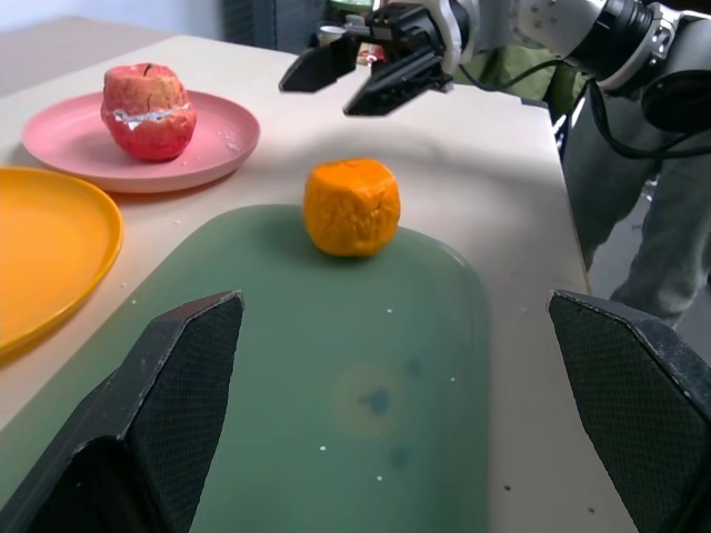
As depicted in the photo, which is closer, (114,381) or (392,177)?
(114,381)

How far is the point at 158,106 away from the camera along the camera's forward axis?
34.9 cm

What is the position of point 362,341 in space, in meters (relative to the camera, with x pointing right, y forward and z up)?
(0.004, 0.251, -0.042)

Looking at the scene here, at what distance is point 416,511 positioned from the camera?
0.597 feet

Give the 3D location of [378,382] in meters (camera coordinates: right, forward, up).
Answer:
(0.012, 0.231, -0.060)

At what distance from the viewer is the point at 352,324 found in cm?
26.0

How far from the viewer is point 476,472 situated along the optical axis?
19.8 cm

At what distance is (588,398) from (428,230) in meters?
0.27

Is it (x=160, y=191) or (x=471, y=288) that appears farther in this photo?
(x=160, y=191)

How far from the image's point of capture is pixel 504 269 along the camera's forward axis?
0.32m

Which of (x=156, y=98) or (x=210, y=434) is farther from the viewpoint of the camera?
(x=156, y=98)

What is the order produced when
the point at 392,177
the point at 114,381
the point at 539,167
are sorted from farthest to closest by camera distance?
the point at 539,167, the point at 392,177, the point at 114,381

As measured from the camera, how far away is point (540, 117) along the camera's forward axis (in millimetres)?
590

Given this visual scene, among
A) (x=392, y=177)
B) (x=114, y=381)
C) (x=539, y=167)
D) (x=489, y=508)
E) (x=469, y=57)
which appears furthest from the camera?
(x=539, y=167)

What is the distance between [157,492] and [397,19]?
1.081 ft

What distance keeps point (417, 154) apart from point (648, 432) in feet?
1.36

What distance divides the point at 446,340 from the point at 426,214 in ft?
0.45

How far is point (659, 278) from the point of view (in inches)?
35.41

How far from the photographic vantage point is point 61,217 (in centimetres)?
30.5

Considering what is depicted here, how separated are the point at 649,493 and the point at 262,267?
250 mm

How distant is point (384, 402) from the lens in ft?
0.73

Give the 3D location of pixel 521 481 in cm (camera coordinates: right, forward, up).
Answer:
(7.5, 19.8, -9.7)

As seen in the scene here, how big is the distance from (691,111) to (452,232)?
0.20 m
